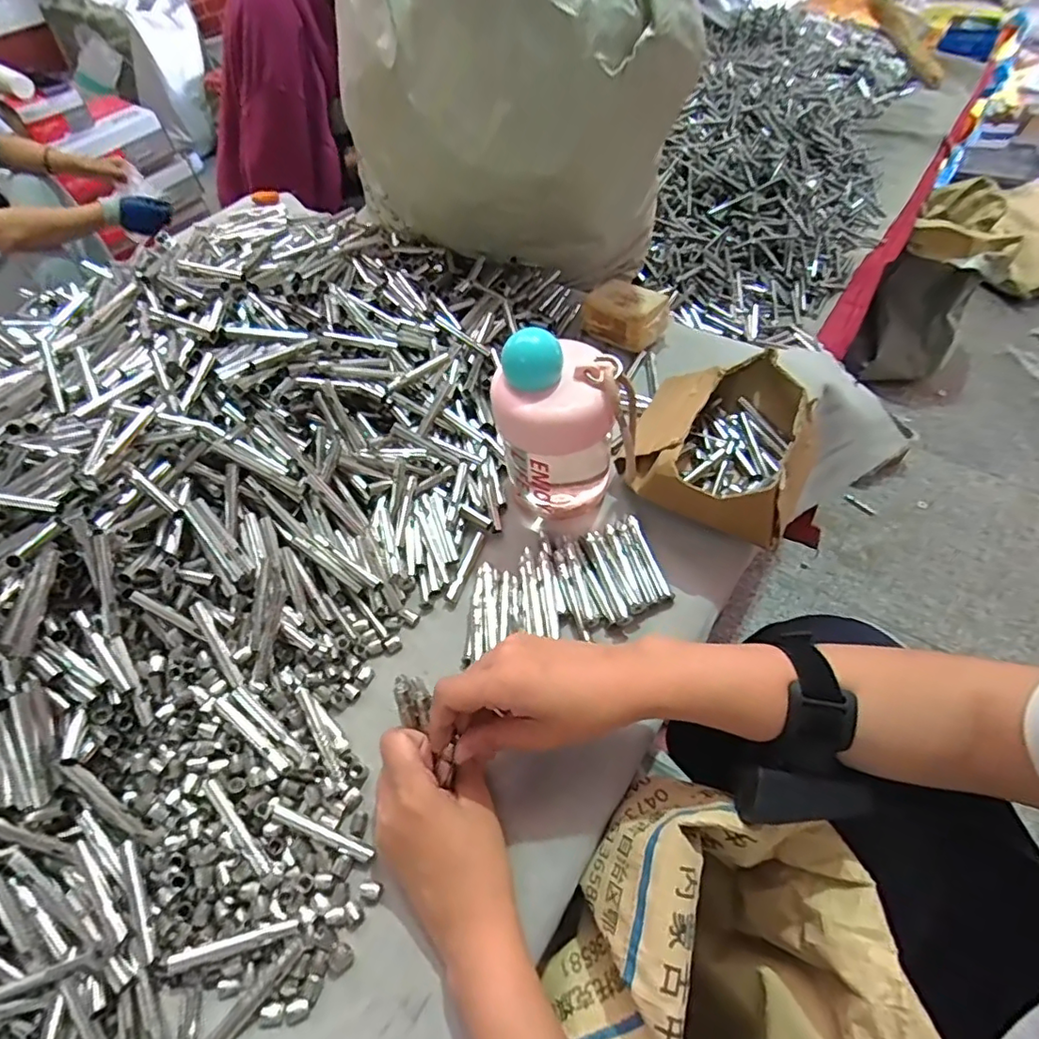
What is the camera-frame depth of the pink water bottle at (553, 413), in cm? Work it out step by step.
Edge pixels: (545, 329), (545, 519)
True span parallel to the image plane ≈ 14.4 cm
Span in pixels = 519 - 329 = 190 px
Focal length ≈ 570 px
Depth = focal length × true span / span in pixels = 570 × 14.4 / 190 = 43.2 cm
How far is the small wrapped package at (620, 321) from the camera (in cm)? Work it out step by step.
Edge pixels: (582, 302), (665, 329)
True span parallel to the image plane ≈ 9.3 cm
Span in pixels = √((665 - 582)² + (329 - 302)²) = 87 px
Depth = focal length × true span / span in pixels = 570 × 9.3 / 87 = 60.9 cm
